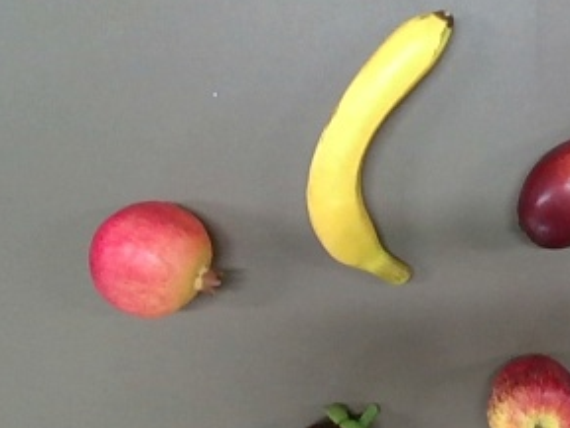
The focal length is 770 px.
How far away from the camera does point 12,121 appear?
0.586 metres

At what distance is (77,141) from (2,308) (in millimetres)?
142

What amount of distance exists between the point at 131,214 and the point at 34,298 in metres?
0.135

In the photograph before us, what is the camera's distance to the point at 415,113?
52.3 cm

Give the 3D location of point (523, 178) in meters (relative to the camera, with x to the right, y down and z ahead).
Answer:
(0.166, -0.024, 0.515)

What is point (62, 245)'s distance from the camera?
598mm

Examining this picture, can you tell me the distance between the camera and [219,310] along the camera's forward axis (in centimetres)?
58.3

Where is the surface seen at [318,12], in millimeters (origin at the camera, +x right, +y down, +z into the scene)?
(23, -138, 523)

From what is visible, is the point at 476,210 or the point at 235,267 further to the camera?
the point at 235,267

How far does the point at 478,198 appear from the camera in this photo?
525 millimetres

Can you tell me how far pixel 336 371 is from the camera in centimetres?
57.3

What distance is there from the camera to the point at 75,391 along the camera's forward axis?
621 millimetres

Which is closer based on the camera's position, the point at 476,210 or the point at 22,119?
the point at 476,210

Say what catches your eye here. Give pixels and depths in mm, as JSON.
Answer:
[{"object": "banana", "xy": [361, 152], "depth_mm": 509}]

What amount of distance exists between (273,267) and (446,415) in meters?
0.168

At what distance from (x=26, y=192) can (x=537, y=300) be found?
37.7 centimetres

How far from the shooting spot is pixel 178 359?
598mm
